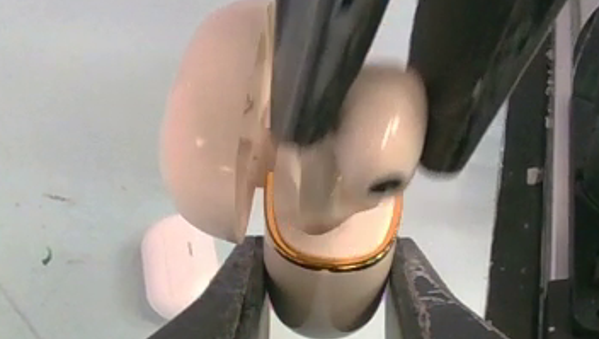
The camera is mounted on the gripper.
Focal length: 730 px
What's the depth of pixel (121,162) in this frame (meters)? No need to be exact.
about 0.49 m
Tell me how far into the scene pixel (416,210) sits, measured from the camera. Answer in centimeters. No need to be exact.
about 44 cm
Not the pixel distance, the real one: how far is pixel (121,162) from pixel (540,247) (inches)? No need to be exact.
about 11 in
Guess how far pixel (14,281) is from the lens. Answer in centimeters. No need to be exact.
about 42 cm
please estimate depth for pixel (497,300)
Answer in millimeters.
about 396 mm
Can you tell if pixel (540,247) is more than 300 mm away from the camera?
yes
